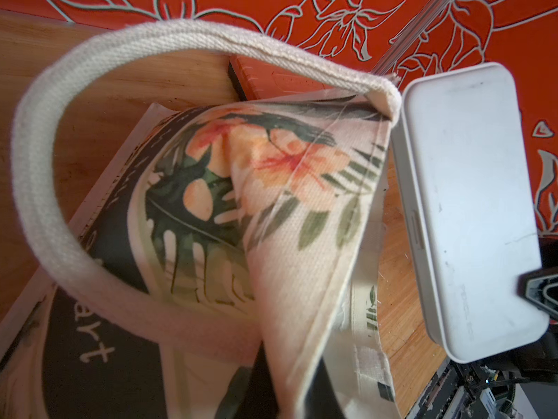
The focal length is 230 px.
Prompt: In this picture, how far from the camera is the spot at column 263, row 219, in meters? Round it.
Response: ~0.09m

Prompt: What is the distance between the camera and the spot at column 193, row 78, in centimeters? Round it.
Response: ~44cm

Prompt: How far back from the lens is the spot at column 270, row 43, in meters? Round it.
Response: ~0.11m

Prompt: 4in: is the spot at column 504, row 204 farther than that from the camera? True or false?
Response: True

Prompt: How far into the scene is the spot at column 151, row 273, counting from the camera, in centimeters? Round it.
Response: ~12cm

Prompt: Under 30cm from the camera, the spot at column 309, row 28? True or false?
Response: False

